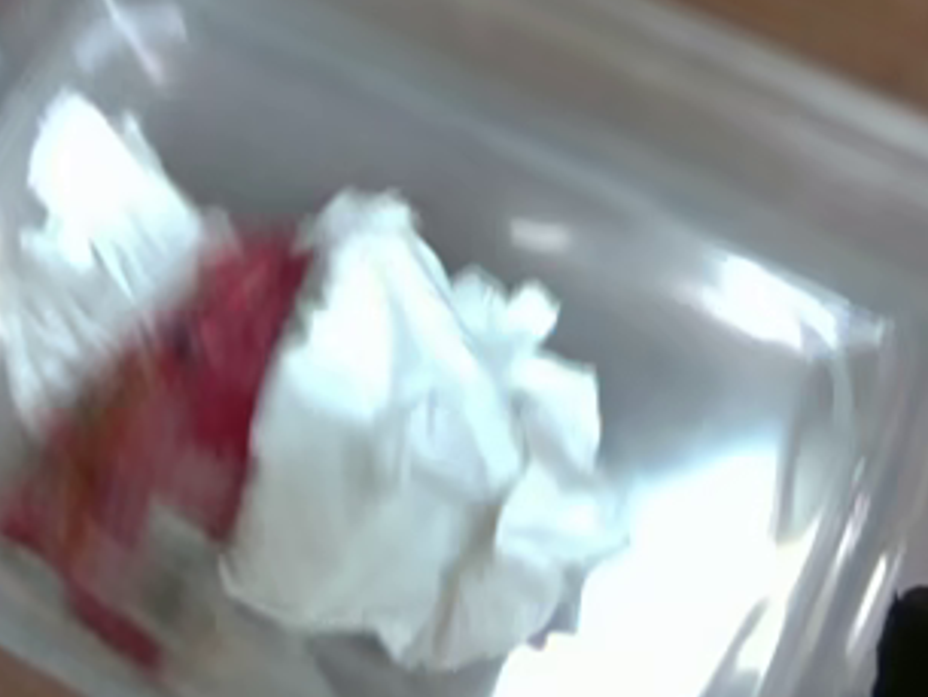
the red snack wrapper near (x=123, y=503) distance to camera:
11.4 inches
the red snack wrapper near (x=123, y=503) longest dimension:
5.0 inches
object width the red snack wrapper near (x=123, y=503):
2.0 inches
